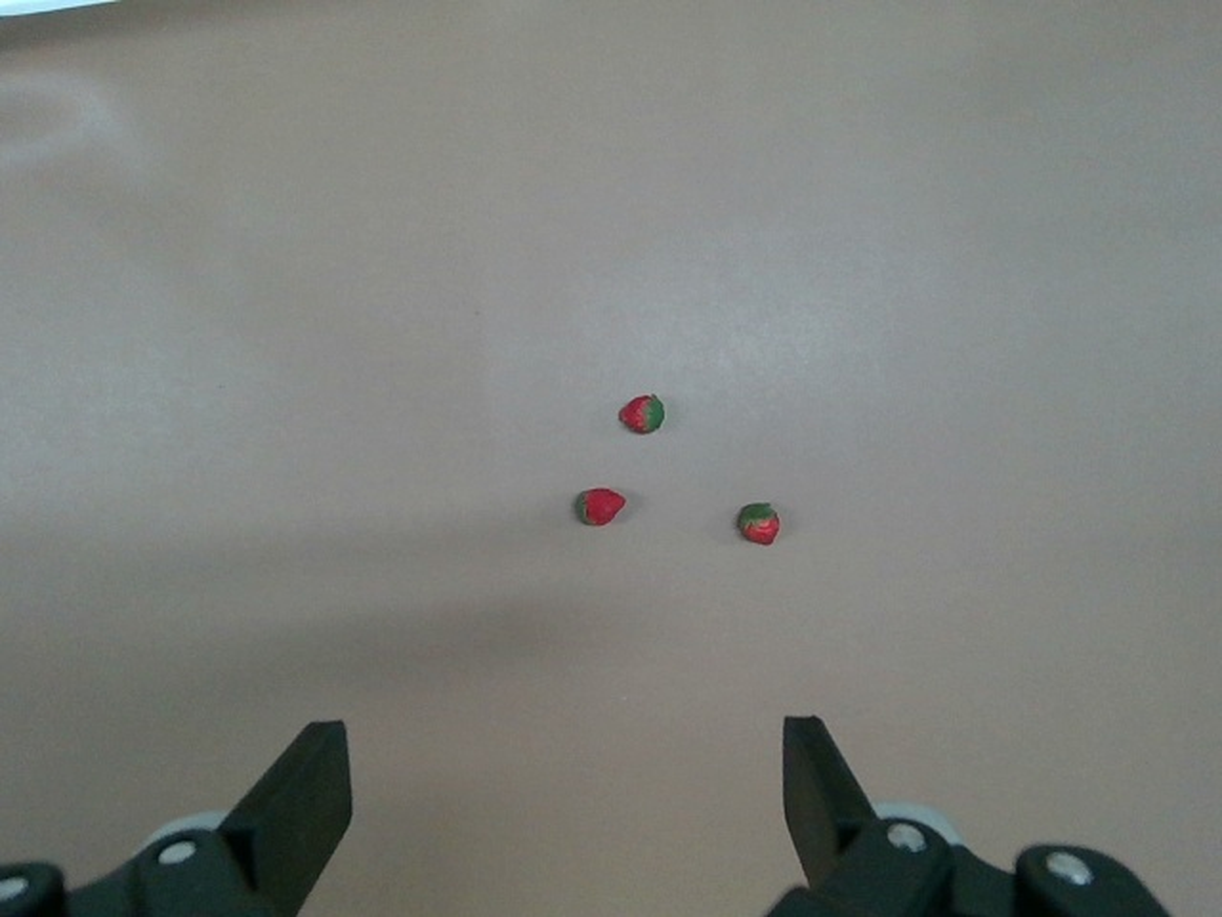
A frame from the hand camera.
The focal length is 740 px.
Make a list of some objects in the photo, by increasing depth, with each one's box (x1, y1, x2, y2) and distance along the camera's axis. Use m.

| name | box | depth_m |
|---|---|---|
| red strawberry | [619, 395, 664, 434] | 0.617 |
| red strawberry | [575, 487, 626, 525] | 0.619 |
| red strawberry | [737, 502, 781, 544] | 0.620 |

